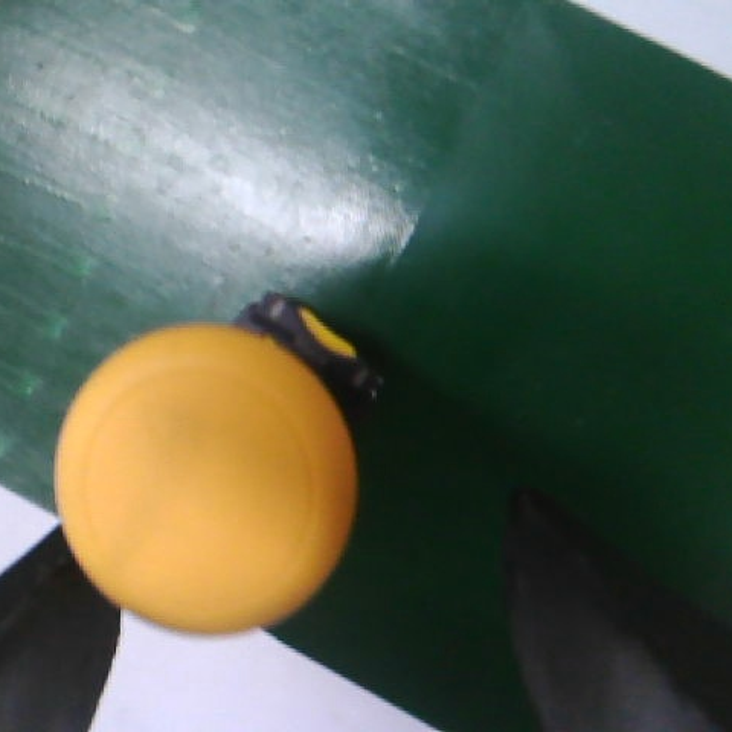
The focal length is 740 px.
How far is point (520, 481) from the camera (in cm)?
16.1
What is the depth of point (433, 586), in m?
0.17
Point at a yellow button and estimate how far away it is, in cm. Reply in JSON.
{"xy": [208, 488], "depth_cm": 7.7}
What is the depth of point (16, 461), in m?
0.17
